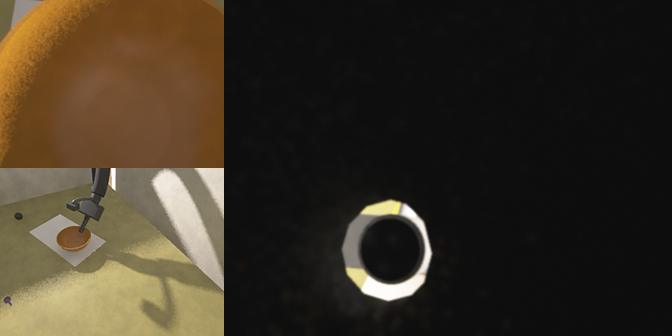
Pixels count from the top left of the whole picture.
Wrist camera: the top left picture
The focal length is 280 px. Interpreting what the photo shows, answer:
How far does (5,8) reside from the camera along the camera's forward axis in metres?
0.227

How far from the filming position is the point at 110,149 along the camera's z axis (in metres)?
0.196

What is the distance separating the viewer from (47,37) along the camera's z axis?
0.175 meters

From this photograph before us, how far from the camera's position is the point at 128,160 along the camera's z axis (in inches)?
7.63

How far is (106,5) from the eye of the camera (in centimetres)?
17.9

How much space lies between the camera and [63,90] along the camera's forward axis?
197 mm
